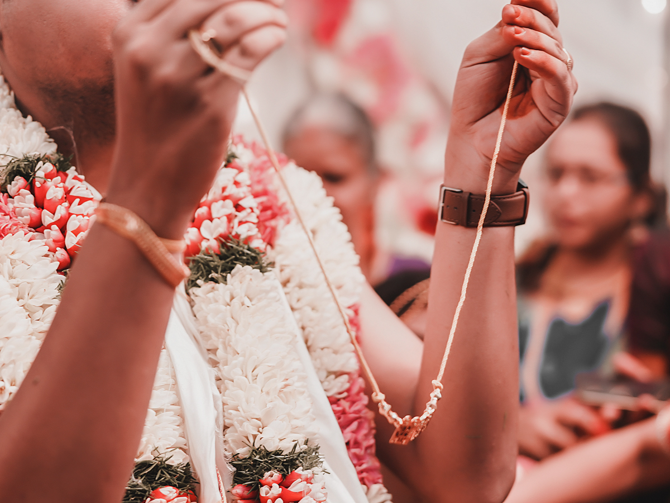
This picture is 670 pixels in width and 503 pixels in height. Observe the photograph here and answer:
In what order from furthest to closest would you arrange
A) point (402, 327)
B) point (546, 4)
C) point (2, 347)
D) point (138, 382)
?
point (402, 327) → point (546, 4) → point (2, 347) → point (138, 382)

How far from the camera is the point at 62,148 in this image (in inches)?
52.2

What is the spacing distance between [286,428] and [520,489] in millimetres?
1526

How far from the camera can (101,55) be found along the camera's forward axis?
117 cm

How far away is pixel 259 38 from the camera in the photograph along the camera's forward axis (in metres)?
0.81

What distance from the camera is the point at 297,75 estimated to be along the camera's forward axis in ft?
16.0

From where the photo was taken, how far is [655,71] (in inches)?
187

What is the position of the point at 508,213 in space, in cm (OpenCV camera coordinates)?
(28, -6, 130)

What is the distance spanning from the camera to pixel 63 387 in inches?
30.6

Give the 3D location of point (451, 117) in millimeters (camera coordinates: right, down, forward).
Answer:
(192, -221, 1324)

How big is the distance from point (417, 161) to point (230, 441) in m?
3.83

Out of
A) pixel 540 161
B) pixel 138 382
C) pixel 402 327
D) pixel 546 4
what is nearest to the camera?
pixel 138 382

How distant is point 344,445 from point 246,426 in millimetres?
190

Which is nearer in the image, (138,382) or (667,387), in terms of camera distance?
(138,382)

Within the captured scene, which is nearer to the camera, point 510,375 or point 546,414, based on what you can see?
point 510,375

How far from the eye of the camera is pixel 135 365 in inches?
31.3

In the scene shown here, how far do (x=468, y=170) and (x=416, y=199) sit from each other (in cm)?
361

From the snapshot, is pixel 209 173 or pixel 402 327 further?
pixel 402 327

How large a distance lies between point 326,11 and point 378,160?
94cm

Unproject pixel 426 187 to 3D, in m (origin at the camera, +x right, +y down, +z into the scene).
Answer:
(0.56, -0.39, 4.93)

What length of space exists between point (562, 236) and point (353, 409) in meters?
2.70

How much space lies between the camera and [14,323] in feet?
3.52

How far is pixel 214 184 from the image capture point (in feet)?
4.66
